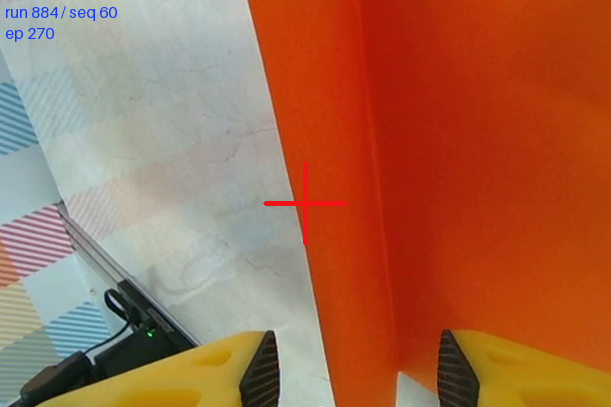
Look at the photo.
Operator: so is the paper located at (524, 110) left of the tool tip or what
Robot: no
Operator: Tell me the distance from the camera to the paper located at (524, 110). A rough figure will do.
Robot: approximately 13 cm
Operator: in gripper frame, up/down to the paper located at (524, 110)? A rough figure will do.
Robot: up: 3 cm
